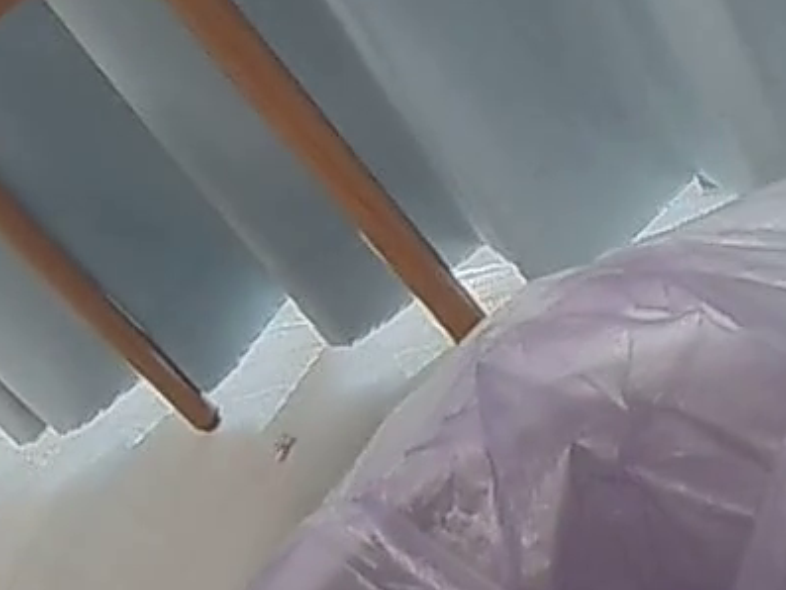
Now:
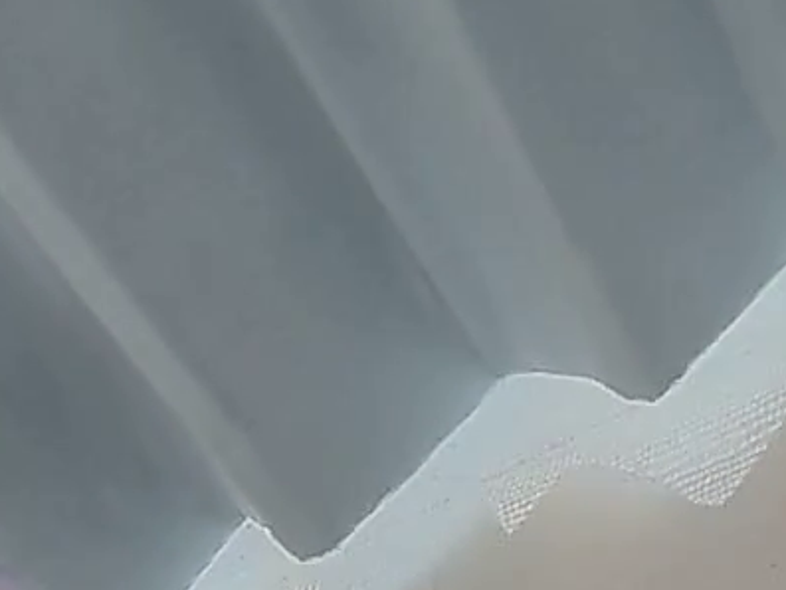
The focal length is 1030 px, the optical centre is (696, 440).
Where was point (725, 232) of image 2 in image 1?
out of view
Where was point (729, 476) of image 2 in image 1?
out of view
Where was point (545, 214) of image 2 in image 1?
out of view
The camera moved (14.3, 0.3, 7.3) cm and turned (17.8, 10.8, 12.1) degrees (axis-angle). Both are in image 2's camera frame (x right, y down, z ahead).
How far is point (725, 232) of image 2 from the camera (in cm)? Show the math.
Match in image 1: out of view, so can't triangulate
Depth ≈ 53.6 cm
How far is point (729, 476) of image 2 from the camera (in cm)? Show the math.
Match in image 1: out of view, so can't triangulate
Depth ≈ 50.6 cm
